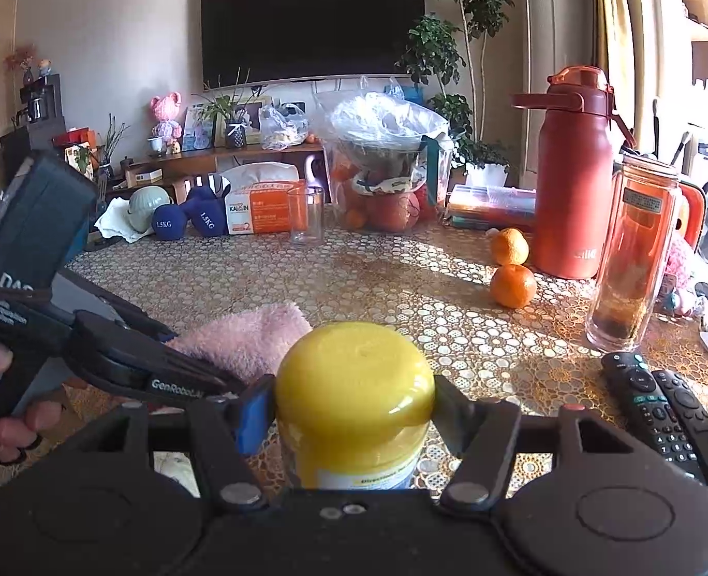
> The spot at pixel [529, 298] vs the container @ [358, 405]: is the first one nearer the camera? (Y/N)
N
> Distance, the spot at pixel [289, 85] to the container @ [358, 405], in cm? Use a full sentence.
The segment joining the spot at pixel [289, 85] and the container @ [358, 405] has a length of 210.3 cm.
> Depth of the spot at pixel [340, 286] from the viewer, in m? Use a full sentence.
The spot at pixel [340, 286] has a depth from the camera of 0.436 m.
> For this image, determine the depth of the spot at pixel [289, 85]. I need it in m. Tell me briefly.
The spot at pixel [289, 85] sits 1.853 m from the camera.
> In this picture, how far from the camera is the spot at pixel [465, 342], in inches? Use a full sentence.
The estimated depth of the spot at pixel [465, 342] from the camera is 13.1 in.
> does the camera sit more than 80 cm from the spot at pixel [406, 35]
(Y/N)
Y
